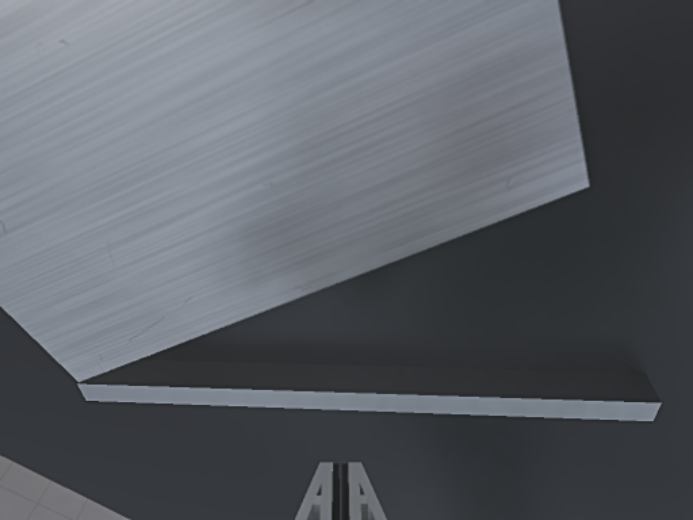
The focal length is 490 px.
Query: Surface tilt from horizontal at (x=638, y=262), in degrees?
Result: 0°
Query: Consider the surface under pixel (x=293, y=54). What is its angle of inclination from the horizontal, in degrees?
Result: 9°
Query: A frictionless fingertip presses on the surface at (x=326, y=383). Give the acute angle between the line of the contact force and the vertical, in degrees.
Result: 90°
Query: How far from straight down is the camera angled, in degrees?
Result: 35°
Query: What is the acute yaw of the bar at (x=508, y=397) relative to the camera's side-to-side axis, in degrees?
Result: 3°
